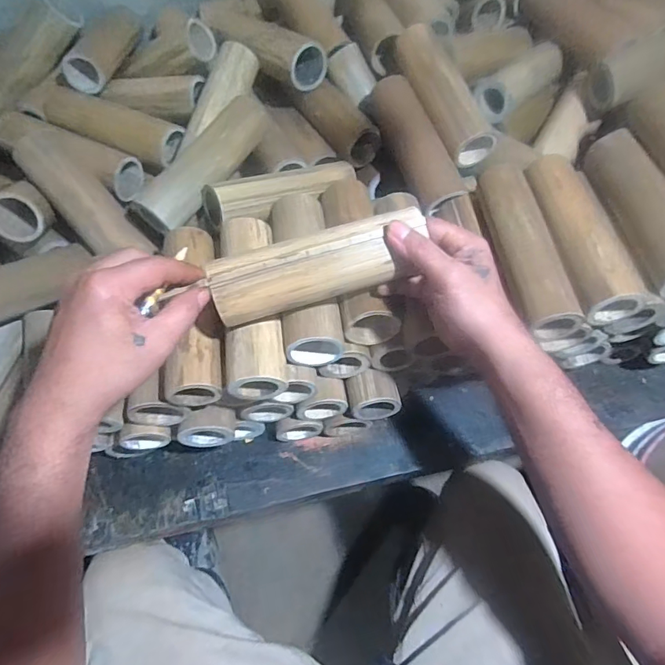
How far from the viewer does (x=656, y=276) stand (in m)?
0.43

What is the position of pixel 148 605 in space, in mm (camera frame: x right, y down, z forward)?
(-182, 269, 456)

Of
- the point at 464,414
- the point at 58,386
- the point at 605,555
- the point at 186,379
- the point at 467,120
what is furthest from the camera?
the point at 464,414

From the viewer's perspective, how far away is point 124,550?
49.7cm

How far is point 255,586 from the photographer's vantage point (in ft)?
2.94

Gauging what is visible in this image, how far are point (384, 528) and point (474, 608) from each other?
512 mm

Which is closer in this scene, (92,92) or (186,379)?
(186,379)

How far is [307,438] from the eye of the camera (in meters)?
0.55

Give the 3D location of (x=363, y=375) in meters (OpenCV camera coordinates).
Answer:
(0.032, 0.045, 0.484)

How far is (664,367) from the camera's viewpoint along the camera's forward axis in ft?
1.94

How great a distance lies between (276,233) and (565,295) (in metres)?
0.28

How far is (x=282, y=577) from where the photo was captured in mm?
911

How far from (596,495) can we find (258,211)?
1.315 ft

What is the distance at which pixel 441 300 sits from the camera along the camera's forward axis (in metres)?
0.35

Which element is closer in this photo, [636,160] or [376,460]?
[636,160]

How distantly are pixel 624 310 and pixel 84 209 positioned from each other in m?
0.56

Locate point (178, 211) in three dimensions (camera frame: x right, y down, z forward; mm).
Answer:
(-165, -130, 498)

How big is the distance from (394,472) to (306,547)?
19.88 inches

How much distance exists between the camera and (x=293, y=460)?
53.9 centimetres

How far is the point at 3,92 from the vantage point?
1.953 ft

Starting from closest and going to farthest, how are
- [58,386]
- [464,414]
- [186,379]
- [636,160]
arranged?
1. [58,386]
2. [186,379]
3. [636,160]
4. [464,414]

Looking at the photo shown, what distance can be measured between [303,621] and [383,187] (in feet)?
2.63

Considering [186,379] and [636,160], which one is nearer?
[186,379]
